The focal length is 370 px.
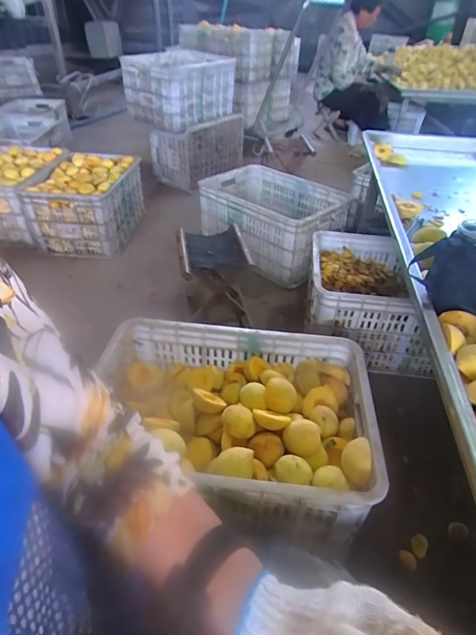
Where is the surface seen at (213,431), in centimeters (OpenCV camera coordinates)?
(-4.8, 22.1, 72.1)

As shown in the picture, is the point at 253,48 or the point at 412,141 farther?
the point at 253,48

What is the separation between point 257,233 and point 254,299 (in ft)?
0.820

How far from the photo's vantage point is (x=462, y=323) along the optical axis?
60.1cm

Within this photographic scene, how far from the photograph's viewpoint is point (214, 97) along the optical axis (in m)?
1.828

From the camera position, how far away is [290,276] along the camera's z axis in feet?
4.530

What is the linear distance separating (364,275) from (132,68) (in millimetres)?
1367

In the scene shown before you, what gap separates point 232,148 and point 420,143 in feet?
3.379

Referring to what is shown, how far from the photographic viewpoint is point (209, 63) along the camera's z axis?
6.021ft

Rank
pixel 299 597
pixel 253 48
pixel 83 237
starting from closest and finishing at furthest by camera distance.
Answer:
pixel 299 597 → pixel 83 237 → pixel 253 48

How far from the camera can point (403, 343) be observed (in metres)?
1.042

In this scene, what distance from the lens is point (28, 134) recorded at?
7.159 feet

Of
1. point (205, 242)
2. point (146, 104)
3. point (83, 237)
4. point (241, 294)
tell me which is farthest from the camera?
point (146, 104)

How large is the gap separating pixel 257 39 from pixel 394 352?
181.0 cm

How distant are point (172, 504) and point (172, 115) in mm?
1732

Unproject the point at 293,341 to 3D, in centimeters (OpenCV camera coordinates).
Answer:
(12.2, 5.2, 82.6)

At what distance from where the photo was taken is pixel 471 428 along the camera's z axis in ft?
1.402

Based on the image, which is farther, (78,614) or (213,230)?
(213,230)

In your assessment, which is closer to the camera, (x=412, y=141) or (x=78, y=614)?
(x=78, y=614)

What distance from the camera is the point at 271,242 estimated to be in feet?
4.498

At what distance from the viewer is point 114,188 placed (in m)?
1.485

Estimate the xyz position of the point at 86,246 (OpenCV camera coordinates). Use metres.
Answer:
(-0.615, -0.288, 1.516)

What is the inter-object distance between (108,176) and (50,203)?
0.284 metres
